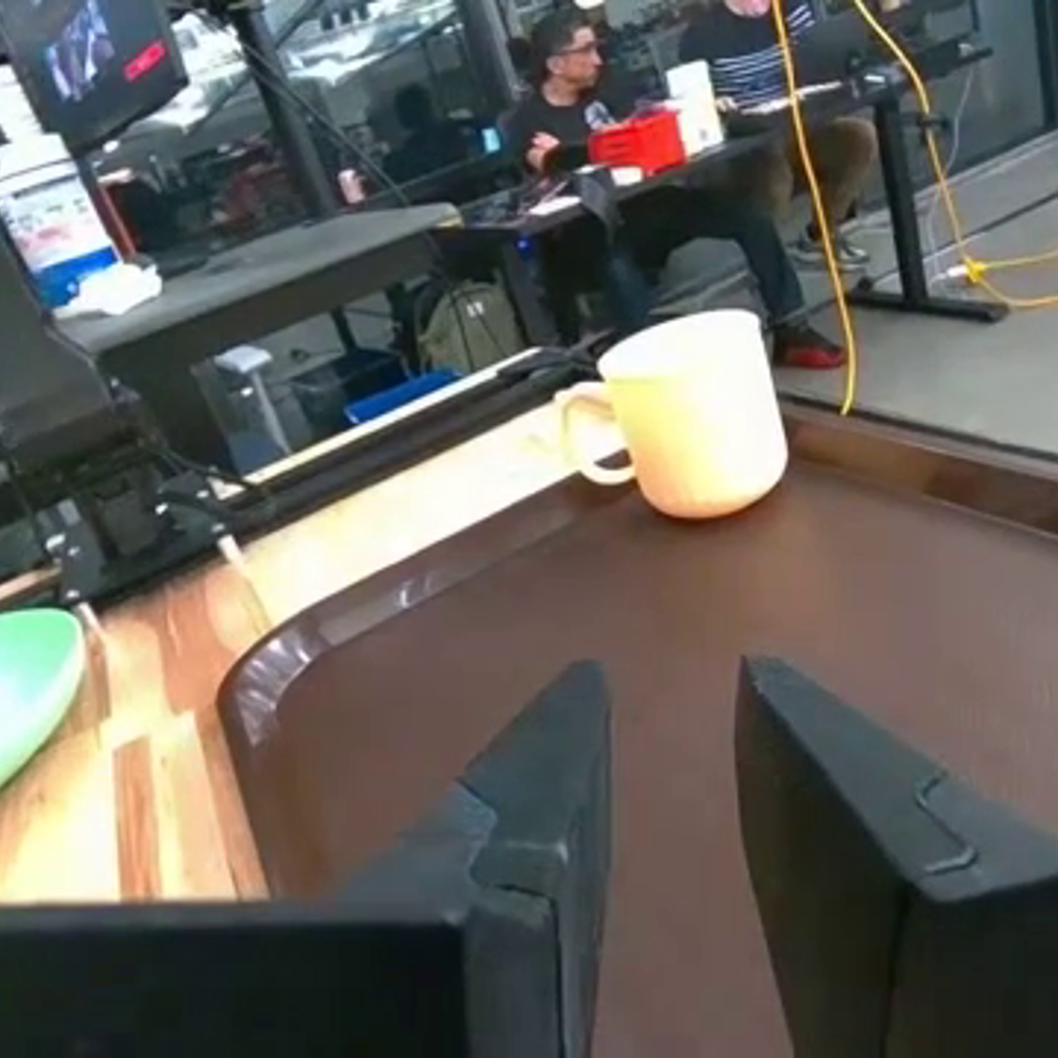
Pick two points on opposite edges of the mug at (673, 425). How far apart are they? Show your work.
Real span: about 10.5 cm
Edges: (650, 330), (697, 518)
Span in pixels = sqrt((697 - 650)^2 + (518 - 330)^2) = 194 px
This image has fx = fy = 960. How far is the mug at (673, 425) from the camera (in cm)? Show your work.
Depth = focal length * real span / span in pixels = 960 * 10.5 / 194 = 52.0 cm
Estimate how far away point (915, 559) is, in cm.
42.0
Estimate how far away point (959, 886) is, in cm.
5.7
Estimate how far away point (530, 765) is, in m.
0.076
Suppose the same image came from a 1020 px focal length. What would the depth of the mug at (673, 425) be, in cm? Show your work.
Depth = focal length * real span / span in pixels = 1020 * 10.5 / 194 = 55.2 cm
